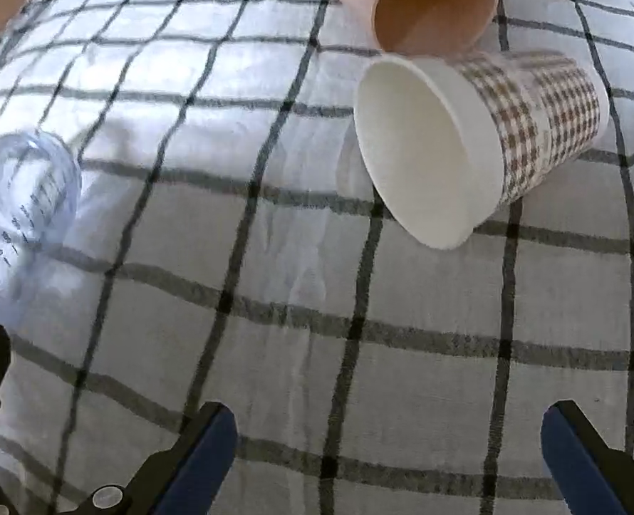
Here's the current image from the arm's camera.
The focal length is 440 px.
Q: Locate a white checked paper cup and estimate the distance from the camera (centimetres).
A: (475, 141), 12.0 cm
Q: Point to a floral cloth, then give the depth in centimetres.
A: I don't see a floral cloth.
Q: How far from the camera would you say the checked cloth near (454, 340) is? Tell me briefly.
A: It's 15.7 cm away.
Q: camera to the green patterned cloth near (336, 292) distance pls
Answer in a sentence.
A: I don't see the green patterned cloth anywhere in the frame.
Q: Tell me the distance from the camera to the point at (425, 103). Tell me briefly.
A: About 12.9 cm from the camera.
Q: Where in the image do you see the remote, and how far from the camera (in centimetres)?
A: I can't tell, because I don't see any remote.
